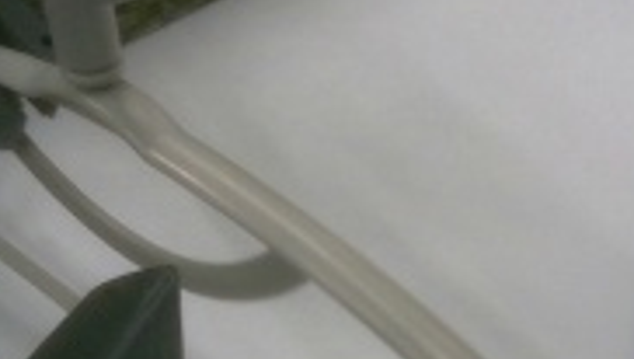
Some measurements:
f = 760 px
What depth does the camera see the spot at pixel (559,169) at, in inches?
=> 12 in
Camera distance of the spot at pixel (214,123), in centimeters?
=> 34 cm
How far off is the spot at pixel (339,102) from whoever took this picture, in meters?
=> 0.34 m
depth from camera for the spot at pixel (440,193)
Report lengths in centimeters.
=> 29 cm
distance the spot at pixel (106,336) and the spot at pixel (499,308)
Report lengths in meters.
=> 0.19 m
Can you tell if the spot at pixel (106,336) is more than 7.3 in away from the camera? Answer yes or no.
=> No
